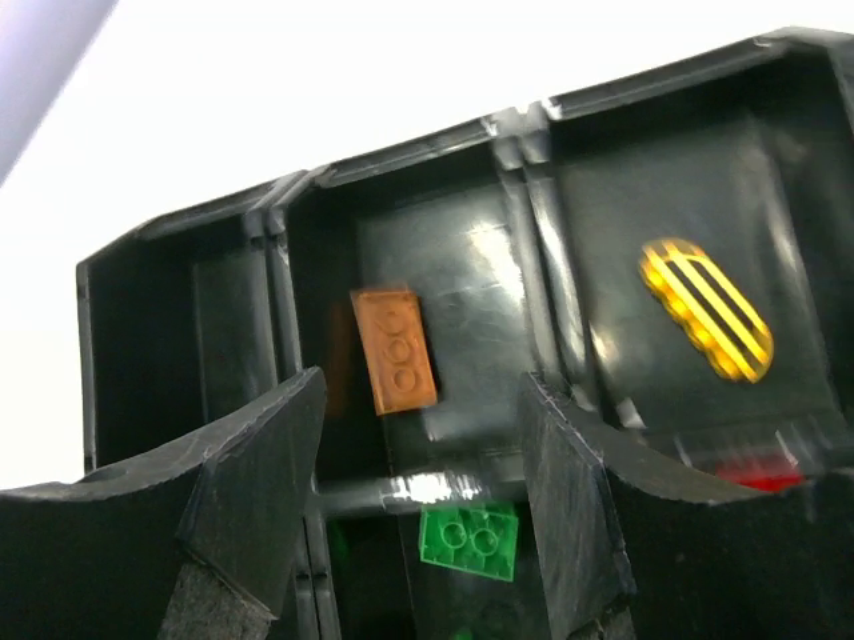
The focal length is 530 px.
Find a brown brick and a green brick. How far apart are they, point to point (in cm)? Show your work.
Brown brick: pixel (395, 350), depth ≈ 27.8 cm
Green brick: pixel (469, 540), depth ≈ 25.8 cm
Gap in the image plane ≈ 10.1 cm
Depth gap = 27.8 - 25.8 = 2.0 cm
Total distance = √(gap in the image plane² + depth gap²) = √(10.1² + 2.0²) = 10.3 cm
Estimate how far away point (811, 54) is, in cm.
19.5
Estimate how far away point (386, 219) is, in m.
0.298
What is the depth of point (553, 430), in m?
0.100
